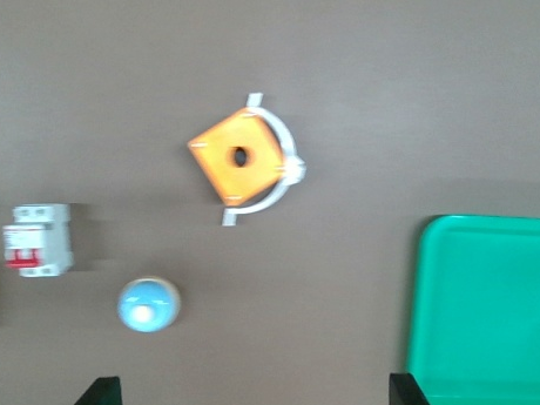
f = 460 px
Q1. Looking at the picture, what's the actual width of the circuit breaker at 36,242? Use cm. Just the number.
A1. 6.9

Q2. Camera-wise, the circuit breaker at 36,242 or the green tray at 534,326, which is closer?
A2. circuit breaker

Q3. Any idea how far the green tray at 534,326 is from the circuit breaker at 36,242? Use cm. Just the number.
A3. 59.3

